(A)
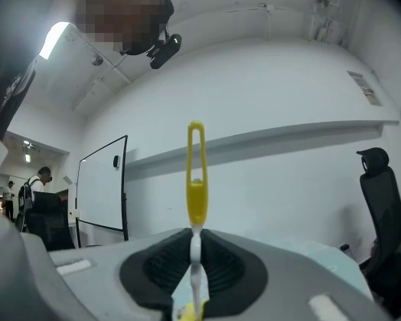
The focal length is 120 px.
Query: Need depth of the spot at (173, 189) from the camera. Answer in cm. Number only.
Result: 104.7
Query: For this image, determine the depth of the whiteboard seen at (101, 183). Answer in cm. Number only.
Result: 100.1
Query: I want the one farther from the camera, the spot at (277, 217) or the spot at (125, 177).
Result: spot at (125, 177)
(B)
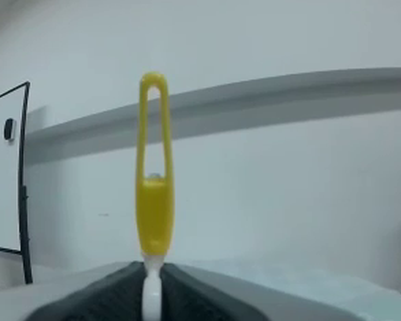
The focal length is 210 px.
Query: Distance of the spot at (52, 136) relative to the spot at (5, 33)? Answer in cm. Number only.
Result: 133.3
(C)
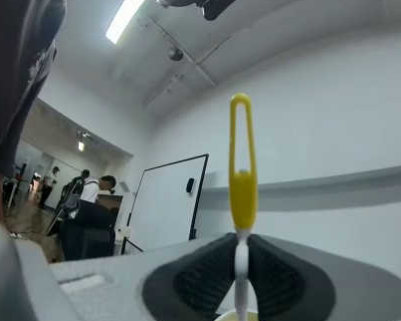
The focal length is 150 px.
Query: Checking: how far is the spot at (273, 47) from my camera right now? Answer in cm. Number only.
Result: 140.3
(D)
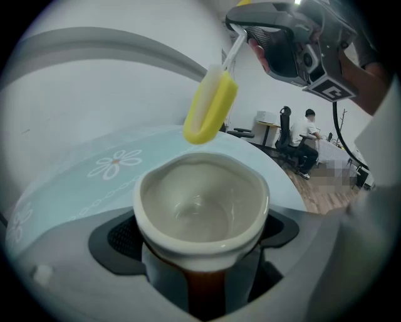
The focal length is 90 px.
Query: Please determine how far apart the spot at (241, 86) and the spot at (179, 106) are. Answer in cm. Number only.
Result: 217.1
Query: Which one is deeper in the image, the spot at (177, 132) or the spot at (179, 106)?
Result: spot at (179, 106)
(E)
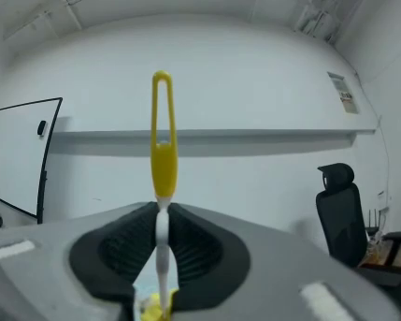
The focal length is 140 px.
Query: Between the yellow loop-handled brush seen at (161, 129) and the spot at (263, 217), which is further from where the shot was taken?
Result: spot at (263, 217)
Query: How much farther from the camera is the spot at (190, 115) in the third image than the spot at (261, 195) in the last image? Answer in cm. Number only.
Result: 112.6
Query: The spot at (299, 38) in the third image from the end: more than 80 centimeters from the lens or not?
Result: yes
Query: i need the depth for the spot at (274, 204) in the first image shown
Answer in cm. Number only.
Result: 77.1
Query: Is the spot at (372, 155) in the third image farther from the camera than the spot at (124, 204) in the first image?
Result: no
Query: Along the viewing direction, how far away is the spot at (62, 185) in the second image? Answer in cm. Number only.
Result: 103.0
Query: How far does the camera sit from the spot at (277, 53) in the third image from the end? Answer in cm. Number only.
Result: 144.3
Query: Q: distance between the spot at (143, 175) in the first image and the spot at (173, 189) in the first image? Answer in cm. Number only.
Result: 42.7
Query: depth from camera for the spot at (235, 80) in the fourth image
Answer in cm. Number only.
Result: 211.7
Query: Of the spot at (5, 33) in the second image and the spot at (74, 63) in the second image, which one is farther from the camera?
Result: spot at (5, 33) in the second image
